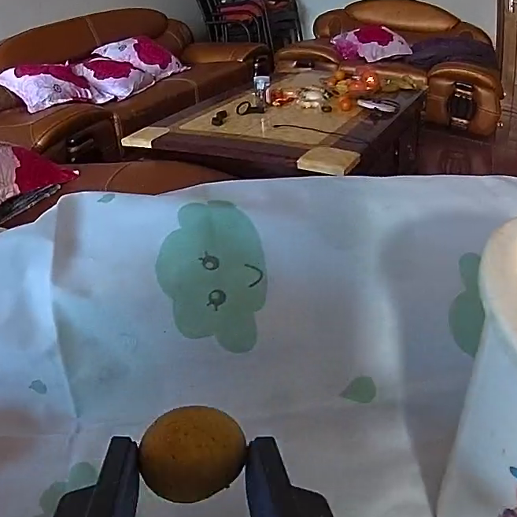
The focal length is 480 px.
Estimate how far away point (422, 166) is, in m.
2.285
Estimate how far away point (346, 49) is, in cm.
272.6
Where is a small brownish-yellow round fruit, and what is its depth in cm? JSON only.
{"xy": [193, 453], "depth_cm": 11.4}
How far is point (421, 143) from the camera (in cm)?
249.4
